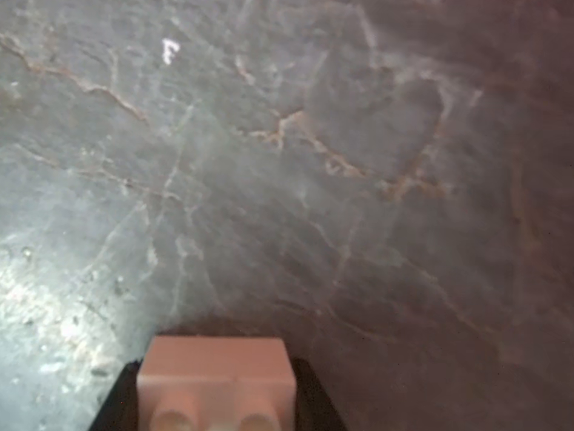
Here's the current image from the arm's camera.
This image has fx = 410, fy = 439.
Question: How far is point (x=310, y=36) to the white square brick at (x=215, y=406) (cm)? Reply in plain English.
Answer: Just about 7.9 centimeters.

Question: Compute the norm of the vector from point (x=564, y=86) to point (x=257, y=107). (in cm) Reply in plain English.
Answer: Approximately 7.3 centimeters.

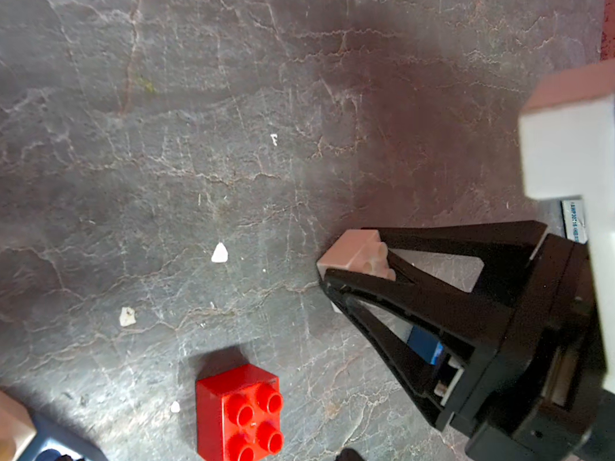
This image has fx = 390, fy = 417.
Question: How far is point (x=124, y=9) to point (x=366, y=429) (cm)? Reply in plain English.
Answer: Just about 25.0 centimeters.

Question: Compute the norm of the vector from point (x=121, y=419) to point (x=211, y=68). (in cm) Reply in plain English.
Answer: Approximately 13.8 centimeters.

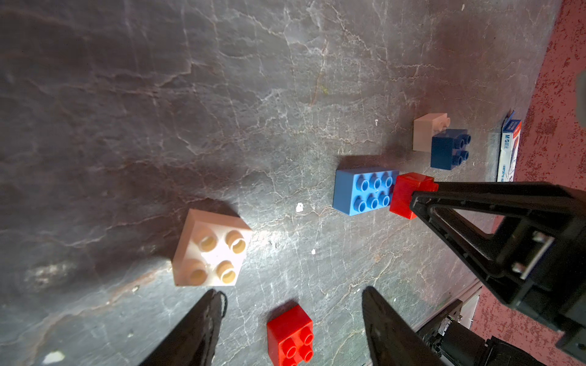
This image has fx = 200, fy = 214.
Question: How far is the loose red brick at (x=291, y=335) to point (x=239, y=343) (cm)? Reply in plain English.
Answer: Just about 3.9 centimeters.

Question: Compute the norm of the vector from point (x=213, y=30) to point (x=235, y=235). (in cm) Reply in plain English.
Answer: Approximately 9.8 centimeters.

